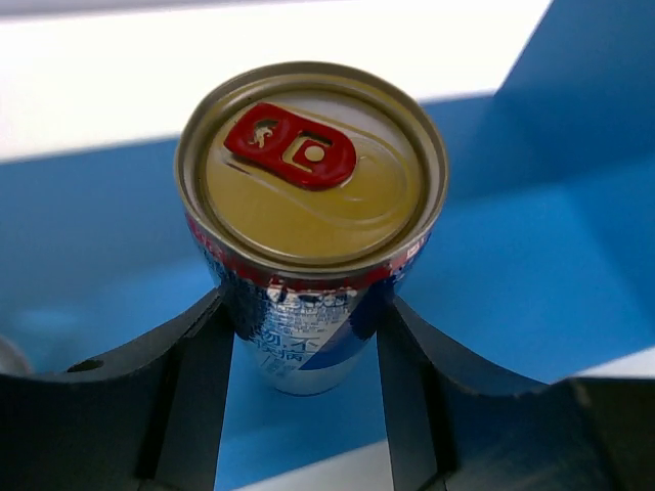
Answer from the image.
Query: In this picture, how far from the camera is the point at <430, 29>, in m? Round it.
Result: Approximately 0.35 meters.
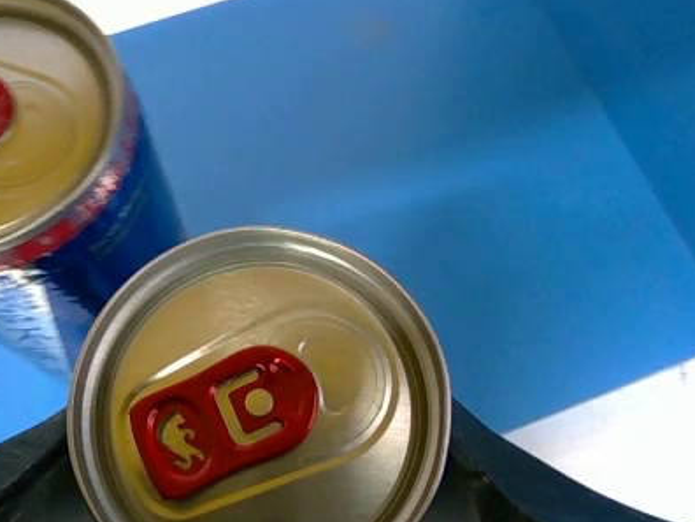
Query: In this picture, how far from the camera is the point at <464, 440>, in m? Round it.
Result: Approximately 0.10 meters.
